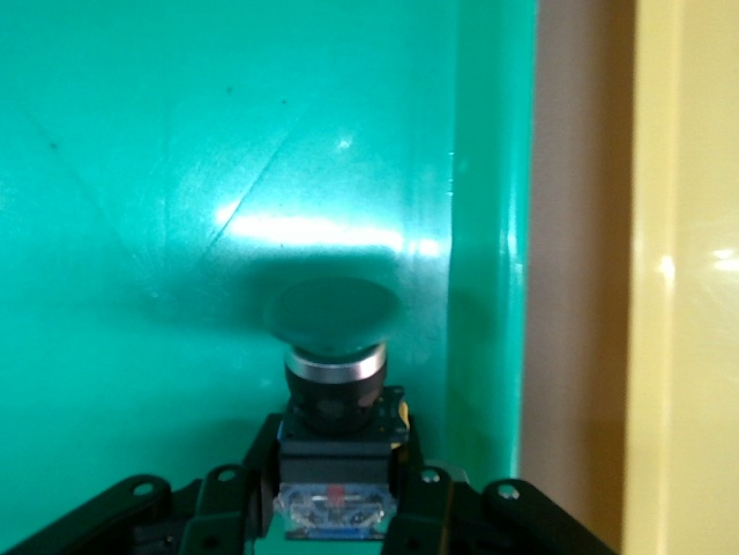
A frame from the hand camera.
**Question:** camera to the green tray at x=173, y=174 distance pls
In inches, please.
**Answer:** 6.4 inches

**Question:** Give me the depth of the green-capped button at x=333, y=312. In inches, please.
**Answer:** 5.0 inches

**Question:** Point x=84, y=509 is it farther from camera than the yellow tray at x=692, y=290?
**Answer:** No

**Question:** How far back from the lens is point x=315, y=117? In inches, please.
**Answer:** 6.6 inches

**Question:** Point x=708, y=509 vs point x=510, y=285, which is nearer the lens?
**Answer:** Point x=510, y=285

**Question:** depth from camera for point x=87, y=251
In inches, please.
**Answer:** 6.4 inches

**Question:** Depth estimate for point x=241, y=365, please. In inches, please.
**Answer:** 6.6 inches

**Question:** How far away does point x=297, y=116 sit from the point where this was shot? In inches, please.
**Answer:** 6.5 inches

